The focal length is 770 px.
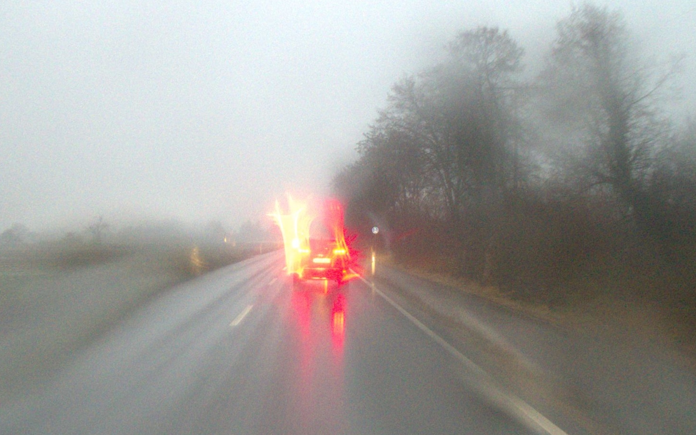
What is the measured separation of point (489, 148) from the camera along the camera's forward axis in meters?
46.0

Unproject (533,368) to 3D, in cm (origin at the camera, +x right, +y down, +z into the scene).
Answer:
(244, 189, 1015)

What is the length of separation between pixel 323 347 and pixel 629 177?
16010 millimetres

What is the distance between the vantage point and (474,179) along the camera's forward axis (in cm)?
4678

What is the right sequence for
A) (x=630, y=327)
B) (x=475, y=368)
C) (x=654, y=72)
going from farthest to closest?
1. (x=654, y=72)
2. (x=630, y=327)
3. (x=475, y=368)

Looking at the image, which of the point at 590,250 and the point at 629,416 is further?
the point at 590,250

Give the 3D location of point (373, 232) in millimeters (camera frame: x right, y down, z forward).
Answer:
(2459, 1442, 76629)

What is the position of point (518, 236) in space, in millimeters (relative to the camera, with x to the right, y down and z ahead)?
(6150, 670, 27835)

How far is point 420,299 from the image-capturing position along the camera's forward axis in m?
21.7

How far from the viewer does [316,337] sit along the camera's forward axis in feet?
74.5

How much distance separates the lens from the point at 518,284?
25.5m

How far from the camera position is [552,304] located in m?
21.5

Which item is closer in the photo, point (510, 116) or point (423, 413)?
point (423, 413)

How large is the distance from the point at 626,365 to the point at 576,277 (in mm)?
10163

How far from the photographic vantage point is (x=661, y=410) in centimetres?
811

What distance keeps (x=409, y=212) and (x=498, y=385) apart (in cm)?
3412

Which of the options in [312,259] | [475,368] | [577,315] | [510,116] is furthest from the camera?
[510,116]

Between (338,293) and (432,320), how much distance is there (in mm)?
7093

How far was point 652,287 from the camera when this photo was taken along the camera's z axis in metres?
16.1

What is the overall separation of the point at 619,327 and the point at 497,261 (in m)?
12.4

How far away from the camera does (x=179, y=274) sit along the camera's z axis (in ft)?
108

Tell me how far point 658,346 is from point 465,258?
21.4m

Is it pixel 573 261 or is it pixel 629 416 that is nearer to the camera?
pixel 629 416
